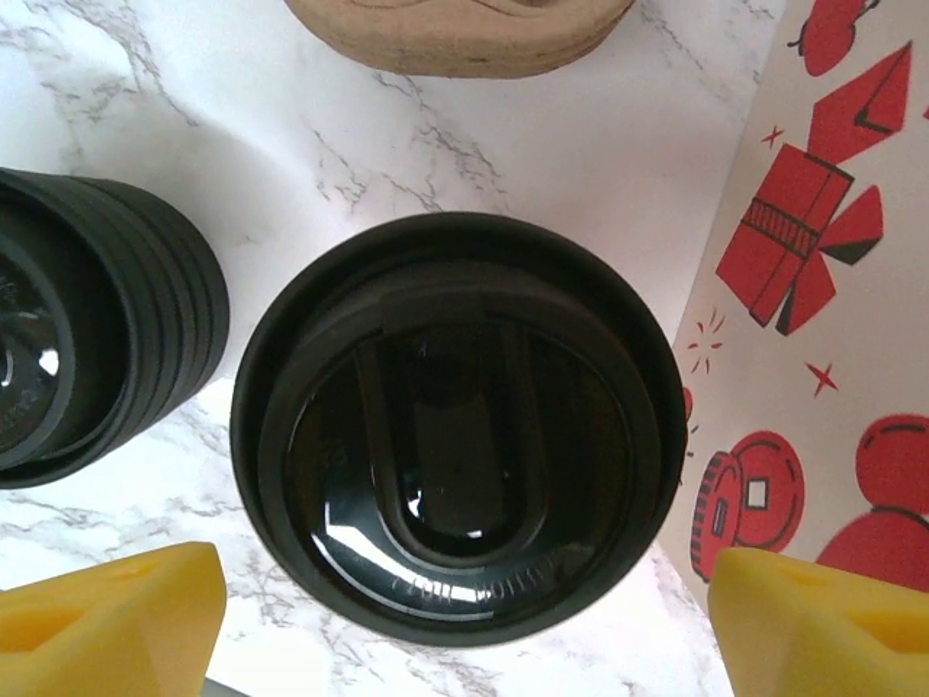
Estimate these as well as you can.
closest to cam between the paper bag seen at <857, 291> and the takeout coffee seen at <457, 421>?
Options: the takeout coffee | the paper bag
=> the takeout coffee
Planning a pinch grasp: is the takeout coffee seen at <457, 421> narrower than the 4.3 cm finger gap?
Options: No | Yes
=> No
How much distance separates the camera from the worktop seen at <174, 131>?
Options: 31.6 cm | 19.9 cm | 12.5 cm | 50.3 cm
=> 19.9 cm
